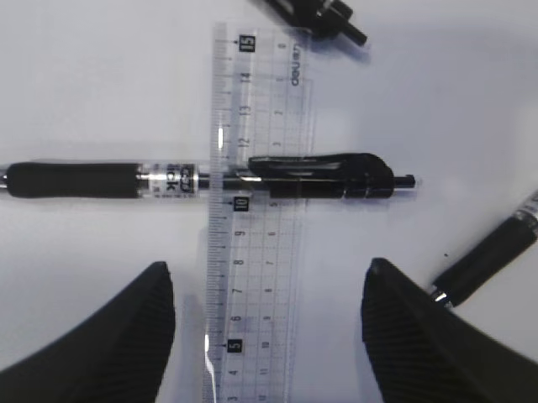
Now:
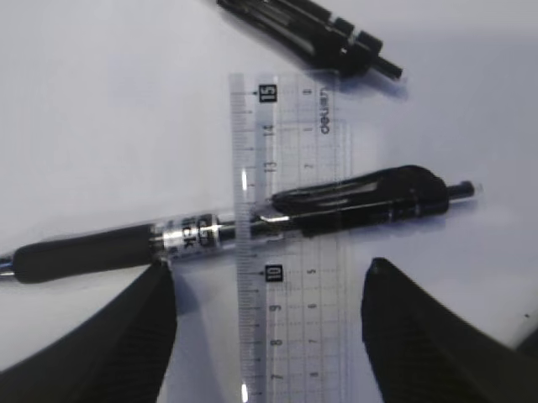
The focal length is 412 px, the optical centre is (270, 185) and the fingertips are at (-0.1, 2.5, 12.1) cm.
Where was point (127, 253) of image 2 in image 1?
[114, 185]
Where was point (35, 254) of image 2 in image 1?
[29, 172]
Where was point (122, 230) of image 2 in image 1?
[111, 164]
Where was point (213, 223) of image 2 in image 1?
[195, 173]
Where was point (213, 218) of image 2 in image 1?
[194, 168]
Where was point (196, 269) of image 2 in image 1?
[173, 208]
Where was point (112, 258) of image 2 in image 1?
[100, 187]
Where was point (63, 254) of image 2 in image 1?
[55, 175]
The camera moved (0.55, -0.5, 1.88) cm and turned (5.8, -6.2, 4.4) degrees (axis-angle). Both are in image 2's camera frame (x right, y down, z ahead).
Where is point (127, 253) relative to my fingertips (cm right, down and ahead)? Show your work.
In image 1: (114, 185)
Lens distortion: small
Corrected for the turn = (114, 185) rotated by (-5.8, 6.2, -4.4) degrees = (164, 236)
Shift in x = 164 - 127 = 37 px
Pixels from centre = 164 - 270 = -106 px
Depth = (focal length * move right - pixels from centre * move ahead) / shift = (412 * 0.55 - (-106) * 1.88) / 37 = (226.6 - (-199.28)) / 37 = 425.88 / 37 = 11.5 cm
Right of the camera = (x - centre x) * depth / focal length = (127 - 270) * 11.5 / 412 = -4.0 cm
Down from the camera = (y - centre y) * depth / focal length = (253 - 185) * 11.5 / 412 = 1.9 cm
From the fingertips = (right, down, depth) - fingertips = (-4.0, 1.9, 11.5) - (-0.1, 2.5, 12.1) = (-3.9, -0.6, -0.6) cm
Between the fingers? maybe
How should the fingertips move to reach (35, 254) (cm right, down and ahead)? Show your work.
In image 1: (29, 172)
Lens distortion: small
Corrected for the turn = (29, 172) rotated by (-5.8, 6.2, -4.4) degrees = (86, 229)
Shift in x = 86 - 35 = 51 px
Pixels from centre = 86 - 270 = -184 px
Depth = (focal length * move right - pixels from centre * move ahead) / shift = (412 * 0.55 - (-184) * 1.88) / 51 = (226.6 - (-345.92)) / 51 = 572.52 / 51 = 11.2 cm
Right of the camera = (x - centre x) * depth / focal length = (35 - 270) * 11.2 / 412 = -6.4 cm
Down from the camera = (y - centre y) * depth / focal length = (254 - 185) * 11.2 / 412 = 1.9 cm
From the fingertips = (right, down, depth) - fingertips = (-6.4, 1.9, 11.2) - (-0.1, 2.5, 12.1) = (-6.3, -0.6, -0.9) cm
Between the fingers? no
